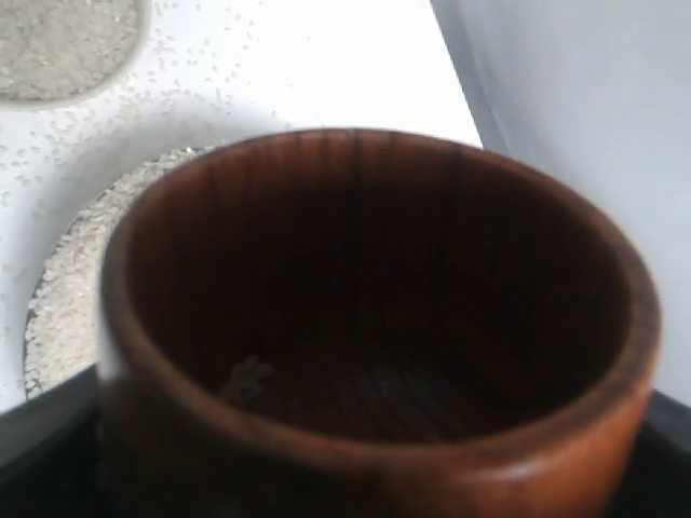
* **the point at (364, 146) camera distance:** 0.105 meters.
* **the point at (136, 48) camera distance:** 0.281 meters.
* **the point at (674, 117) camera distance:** 0.356 meters.
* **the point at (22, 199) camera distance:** 0.290 meters.
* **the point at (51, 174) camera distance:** 0.298 meters.
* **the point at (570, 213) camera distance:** 0.089 meters.
